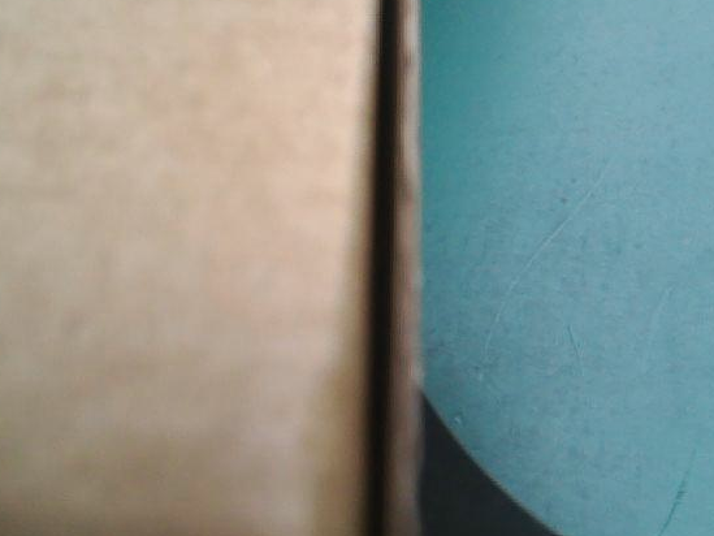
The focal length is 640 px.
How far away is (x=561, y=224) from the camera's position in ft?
0.732

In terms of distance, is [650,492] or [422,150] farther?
[422,150]

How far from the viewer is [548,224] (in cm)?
22.4

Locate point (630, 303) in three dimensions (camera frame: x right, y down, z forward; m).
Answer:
(0.088, 0.011, 0.209)

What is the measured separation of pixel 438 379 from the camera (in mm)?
210

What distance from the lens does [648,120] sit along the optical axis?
9.18 inches

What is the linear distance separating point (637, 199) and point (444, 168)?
0.068 meters

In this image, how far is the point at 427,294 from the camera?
22.1cm

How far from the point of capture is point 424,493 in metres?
0.079

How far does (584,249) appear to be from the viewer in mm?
219

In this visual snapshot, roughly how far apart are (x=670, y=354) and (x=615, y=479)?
42 millimetres

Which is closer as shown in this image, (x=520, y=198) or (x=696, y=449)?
(x=696, y=449)

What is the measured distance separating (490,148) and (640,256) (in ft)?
0.212

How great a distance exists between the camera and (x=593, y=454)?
0.636ft

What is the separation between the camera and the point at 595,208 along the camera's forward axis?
8.79 inches

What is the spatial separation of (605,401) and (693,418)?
24mm

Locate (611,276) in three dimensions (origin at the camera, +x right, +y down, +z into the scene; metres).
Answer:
(0.084, 0.003, 0.214)

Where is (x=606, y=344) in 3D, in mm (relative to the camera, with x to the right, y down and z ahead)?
(79, 24, 205)

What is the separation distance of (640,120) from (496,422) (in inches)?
4.80

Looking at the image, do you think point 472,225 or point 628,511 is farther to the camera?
point 472,225

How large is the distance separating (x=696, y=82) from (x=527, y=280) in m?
0.100
